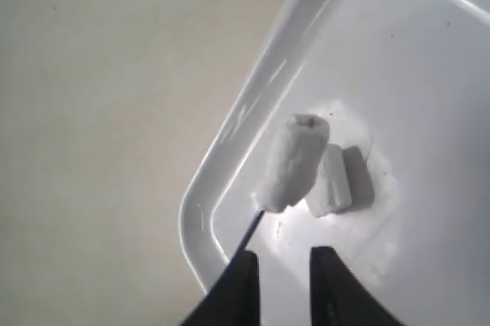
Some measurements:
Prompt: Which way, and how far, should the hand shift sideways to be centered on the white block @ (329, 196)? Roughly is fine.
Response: Looks like 2 cm to the right.

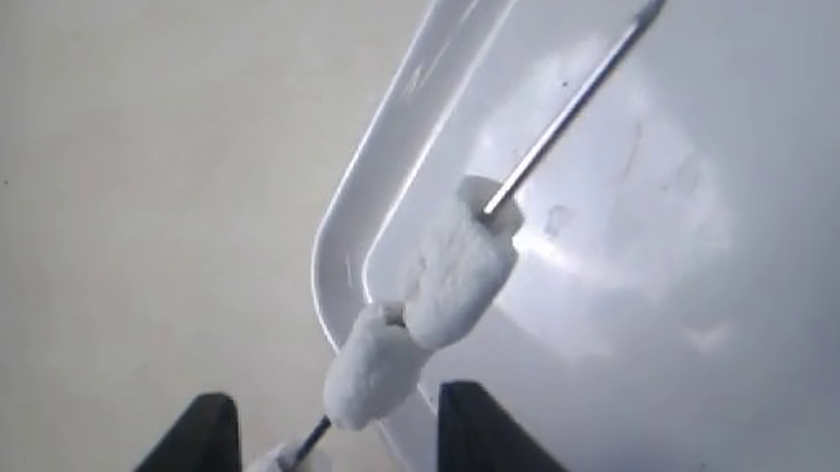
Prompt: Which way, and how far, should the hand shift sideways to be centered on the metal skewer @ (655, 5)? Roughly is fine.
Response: Looks like 7 cm to the right.

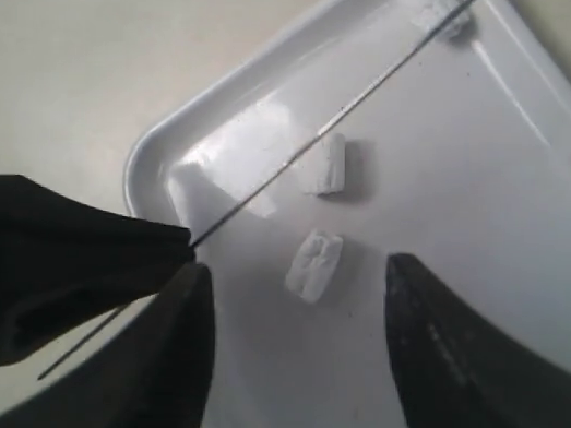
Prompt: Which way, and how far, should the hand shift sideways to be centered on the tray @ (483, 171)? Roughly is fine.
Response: Looks like 8 cm to the right.

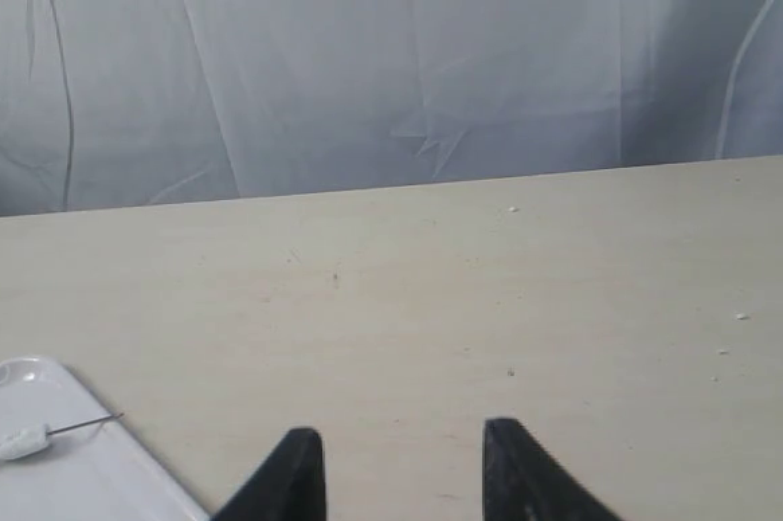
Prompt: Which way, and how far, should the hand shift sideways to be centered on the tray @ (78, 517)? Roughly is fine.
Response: Looks like 17 cm to the left.

